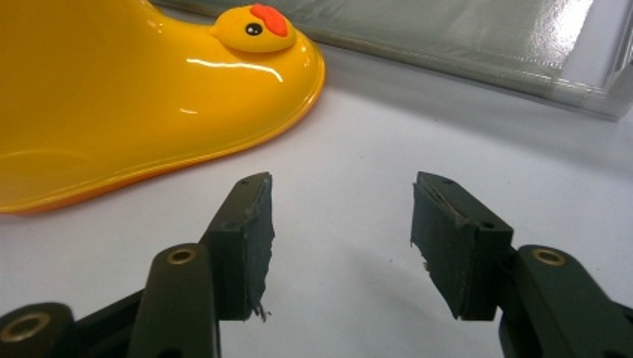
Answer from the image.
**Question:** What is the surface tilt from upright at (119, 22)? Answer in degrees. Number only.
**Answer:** 20

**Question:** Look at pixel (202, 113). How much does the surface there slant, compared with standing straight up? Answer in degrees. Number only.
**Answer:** 39

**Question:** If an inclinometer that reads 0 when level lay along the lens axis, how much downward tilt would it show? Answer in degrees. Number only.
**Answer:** 52

